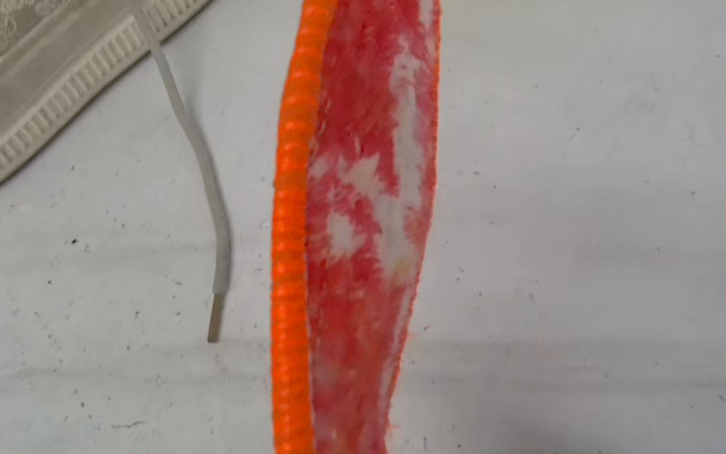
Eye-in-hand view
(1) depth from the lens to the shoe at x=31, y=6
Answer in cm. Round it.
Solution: Approximately 29 cm.
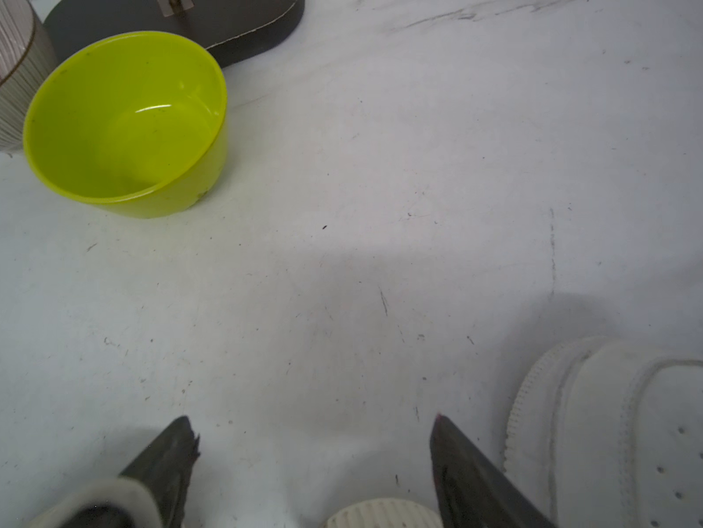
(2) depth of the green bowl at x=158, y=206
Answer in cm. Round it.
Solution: Approximately 15 cm.
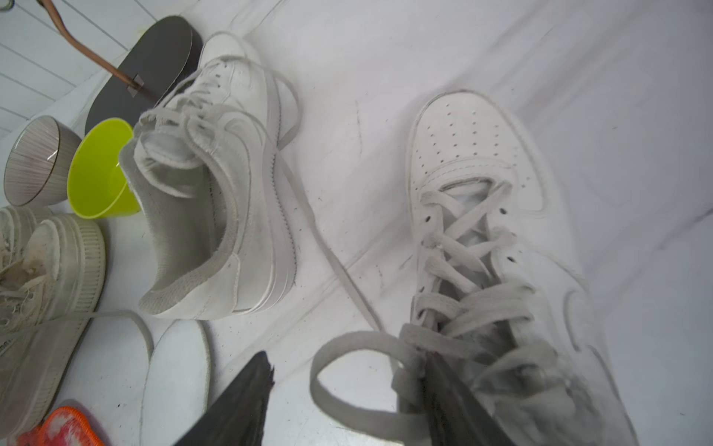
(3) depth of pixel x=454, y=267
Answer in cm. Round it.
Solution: Approximately 12 cm.
